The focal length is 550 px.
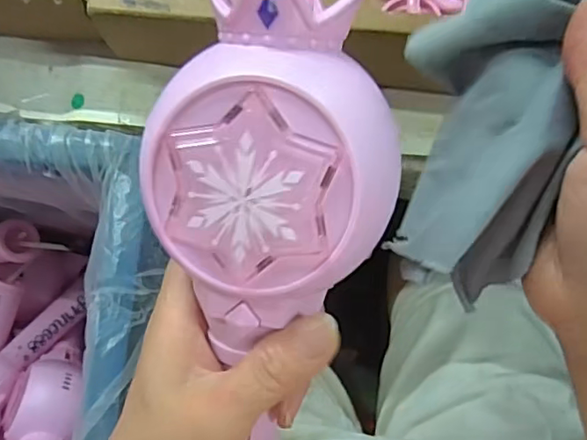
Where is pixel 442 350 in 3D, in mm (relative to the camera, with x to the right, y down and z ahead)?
(119, 112, 459)

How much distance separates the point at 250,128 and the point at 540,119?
11.0cm

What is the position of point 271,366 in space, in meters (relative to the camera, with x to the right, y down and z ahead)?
(-0.009, 0.053, 0.191)

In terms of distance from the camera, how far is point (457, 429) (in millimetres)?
443

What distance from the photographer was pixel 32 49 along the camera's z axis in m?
0.375

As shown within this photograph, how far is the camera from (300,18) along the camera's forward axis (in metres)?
0.172

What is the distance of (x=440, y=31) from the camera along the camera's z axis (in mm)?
246

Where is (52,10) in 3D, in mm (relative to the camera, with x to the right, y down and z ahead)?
(-139, -115, 328)

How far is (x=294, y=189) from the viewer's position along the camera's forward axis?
0.553 ft

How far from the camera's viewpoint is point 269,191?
6.69 inches

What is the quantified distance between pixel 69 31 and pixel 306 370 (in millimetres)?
257

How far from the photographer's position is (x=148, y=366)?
21.0cm

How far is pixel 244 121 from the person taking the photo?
0.168m

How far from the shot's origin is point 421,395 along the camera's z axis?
0.464 meters
